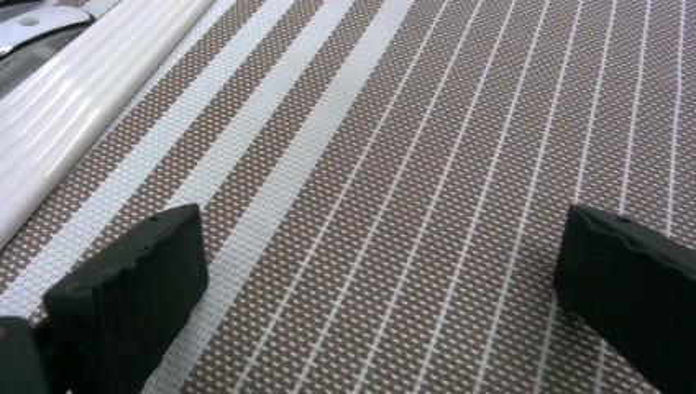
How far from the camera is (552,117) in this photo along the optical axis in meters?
0.120

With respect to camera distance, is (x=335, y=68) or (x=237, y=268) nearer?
(x=237, y=268)

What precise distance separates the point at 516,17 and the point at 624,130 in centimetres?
6.1

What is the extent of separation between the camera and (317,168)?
11.1 centimetres

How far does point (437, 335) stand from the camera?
0.089 meters

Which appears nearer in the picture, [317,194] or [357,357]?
[357,357]

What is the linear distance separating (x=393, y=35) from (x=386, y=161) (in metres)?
0.058

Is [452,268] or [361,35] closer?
[452,268]

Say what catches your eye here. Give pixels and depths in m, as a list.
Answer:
- ribbed white chopsticks (73, 107): 0.118 m

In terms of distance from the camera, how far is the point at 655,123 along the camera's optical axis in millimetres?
118

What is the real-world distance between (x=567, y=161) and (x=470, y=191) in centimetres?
3.4

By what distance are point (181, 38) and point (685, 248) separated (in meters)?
0.161

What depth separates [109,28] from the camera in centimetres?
13.5

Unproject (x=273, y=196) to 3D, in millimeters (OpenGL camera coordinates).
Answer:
(-22, 0, -107)

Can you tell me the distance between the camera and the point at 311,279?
95 millimetres

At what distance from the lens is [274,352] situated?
0.285 ft

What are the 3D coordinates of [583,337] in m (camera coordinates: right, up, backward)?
(0.059, -0.035, -0.088)

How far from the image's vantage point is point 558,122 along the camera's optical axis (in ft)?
0.390
